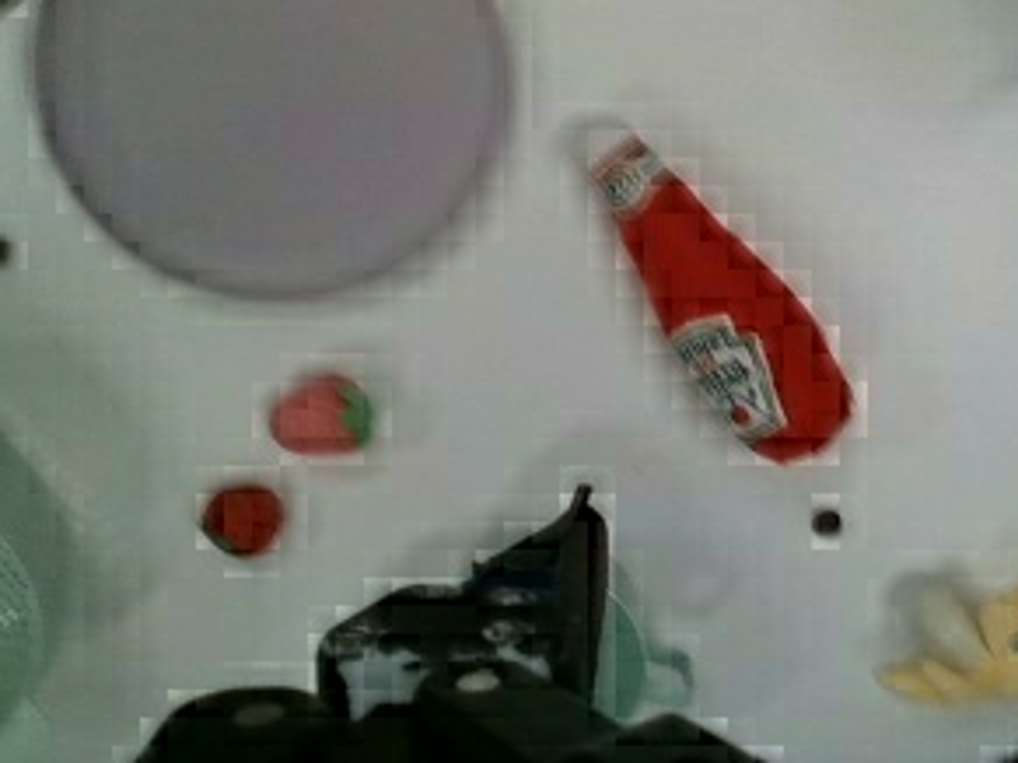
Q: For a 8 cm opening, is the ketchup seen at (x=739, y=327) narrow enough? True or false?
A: True.
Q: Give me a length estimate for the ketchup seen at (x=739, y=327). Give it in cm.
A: ~17.1 cm.
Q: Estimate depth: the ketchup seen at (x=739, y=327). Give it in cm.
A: ~50.0 cm.
